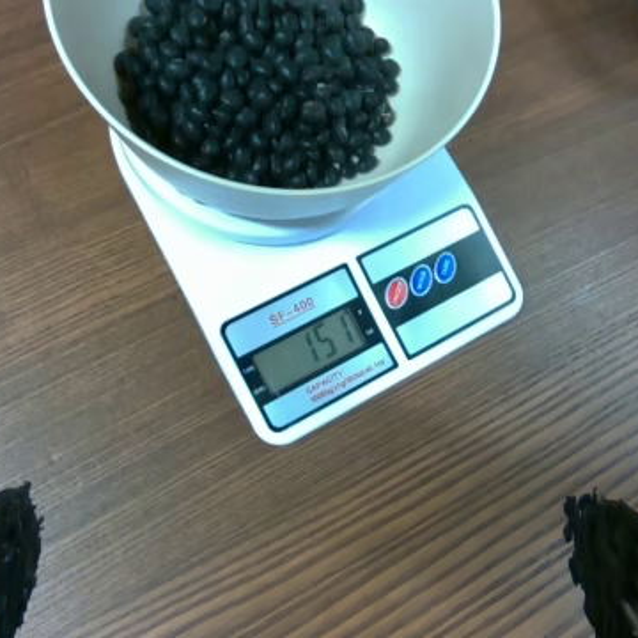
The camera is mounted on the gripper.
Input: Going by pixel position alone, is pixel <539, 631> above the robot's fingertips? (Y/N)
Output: N
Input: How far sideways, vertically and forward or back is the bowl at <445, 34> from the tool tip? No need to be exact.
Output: right by 55 mm, up by 74 mm and forward by 208 mm
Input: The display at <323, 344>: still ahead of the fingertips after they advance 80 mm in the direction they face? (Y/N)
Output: Y
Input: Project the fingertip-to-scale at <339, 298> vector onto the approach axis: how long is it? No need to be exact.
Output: 179 mm
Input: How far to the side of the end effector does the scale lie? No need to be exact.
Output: right by 10 mm
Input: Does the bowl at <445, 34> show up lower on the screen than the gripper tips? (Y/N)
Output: N
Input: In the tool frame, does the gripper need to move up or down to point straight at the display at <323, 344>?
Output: down
